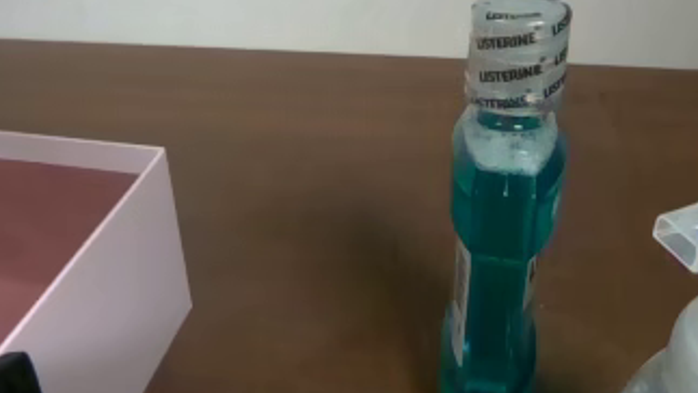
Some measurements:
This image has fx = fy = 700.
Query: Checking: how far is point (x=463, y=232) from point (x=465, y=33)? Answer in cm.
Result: Approx. 39.8 cm.
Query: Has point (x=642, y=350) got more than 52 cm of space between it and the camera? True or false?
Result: False.
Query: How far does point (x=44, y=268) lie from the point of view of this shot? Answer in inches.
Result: Approx. 14.4 in.
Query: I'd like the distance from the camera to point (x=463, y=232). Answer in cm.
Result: Approx. 23.3 cm.
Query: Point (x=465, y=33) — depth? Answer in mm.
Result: Approx. 595 mm.
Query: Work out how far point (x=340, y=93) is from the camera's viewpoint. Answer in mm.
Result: Approx. 557 mm.
